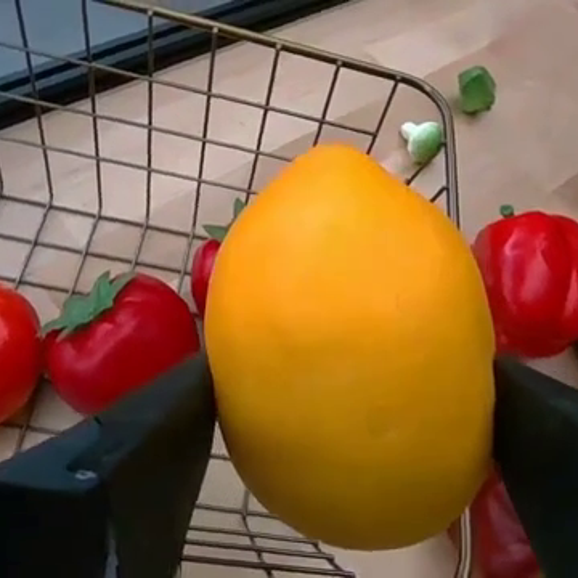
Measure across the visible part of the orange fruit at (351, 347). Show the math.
Physical size ≈ 5.1 cm
Edge pixels: (212, 373), (492, 322)
Apparent size = √((492 - 212)² + (373 - 322)²) = 285 px
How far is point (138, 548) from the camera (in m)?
0.072
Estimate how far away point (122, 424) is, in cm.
7.4
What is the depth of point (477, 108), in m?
0.415
